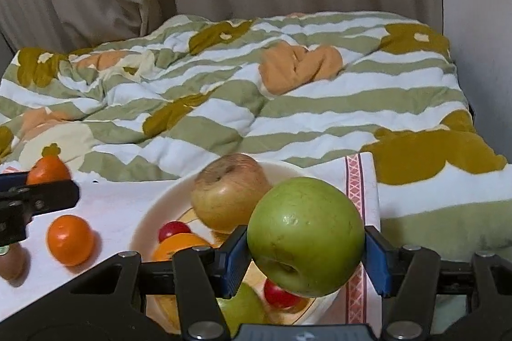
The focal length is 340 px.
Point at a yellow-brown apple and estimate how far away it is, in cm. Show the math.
Position in the image: (229, 191)
Edges: (205, 225), (250, 157)
Apparent size = sqrt((250 - 205)^2 + (225 - 157)^2) = 82 px
Actual size ≈ 7.0 cm
Distance = focal length * actual size / apparent size = 340 * 7.0 / 82 = 29.0 cm
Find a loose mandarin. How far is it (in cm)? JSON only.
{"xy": [70, 239], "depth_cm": 27.9}
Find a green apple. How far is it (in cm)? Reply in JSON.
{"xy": [306, 234], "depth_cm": 11.4}
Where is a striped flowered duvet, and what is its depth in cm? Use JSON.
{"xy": [231, 91], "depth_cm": 76.4}
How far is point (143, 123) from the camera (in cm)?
77.7
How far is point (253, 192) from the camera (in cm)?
27.4
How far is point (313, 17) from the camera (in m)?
1.151
